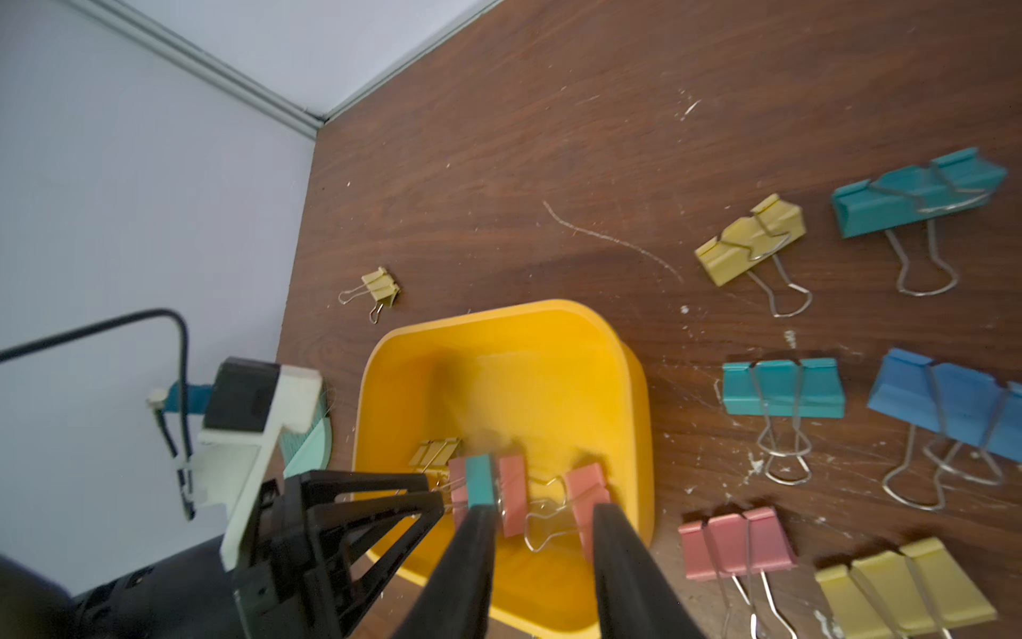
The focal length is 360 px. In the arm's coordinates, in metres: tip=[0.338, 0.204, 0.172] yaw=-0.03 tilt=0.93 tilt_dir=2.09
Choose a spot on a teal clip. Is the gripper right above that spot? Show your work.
Teal clip: pixel (821, 398)
Spot straight below the gripper: (639, 488)
Error right in the picture: about 0.077 m
Error up in the picture: about 0.039 m
Picture right, in the arm's axes = (cos(yaw), sin(yaw)) = (cos(-0.03), sin(-0.03)) = (1.000, -0.030)
Picture up, in the arm's axes = (-sin(yaw), cos(yaw)) = (0.030, 1.000)
Move = error right * picture right + error up * picture up = 0.077 * (1.000, -0.030) + 0.039 * (0.030, 1.000) = (0.078, 0.037) m
New position = tip + move = (0.338, 0.204) + (0.078, 0.037) = (0.416, 0.241) m
Distance to move = sqrt(0.078^2 + 0.037^2) = 0.086 m
Lined up (within 0.02 m)? 0.086 >= 0.02, so no
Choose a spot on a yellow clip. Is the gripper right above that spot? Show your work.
Yellow clip: pixel (934, 580)
Spot straight below the gripper: (639, 488)
Error right in the picture: about 0.103 m
Error up in the picture: about -0.032 m
Picture right, in the arm's axes = (cos(yaw), sin(yaw)) = (cos(-0.03), sin(-0.03)) = (1.000, -0.030)
Picture up, in the arm's axes = (-sin(yaw), cos(yaw)) = (0.030, 1.000)
Move = error right * picture right + error up * picture up = 0.103 * (1.000, -0.030) + (-0.032) * (0.030, 1.000) = (0.102, -0.035) m
New position = tip + move = (0.338, 0.204) + (0.102, -0.035) = (0.440, 0.169) m
Distance to move = sqrt(0.102^2 + (-0.035)^2) = 0.108 m
Lined up (within 0.02 m)? 0.108 >= 0.02, so no
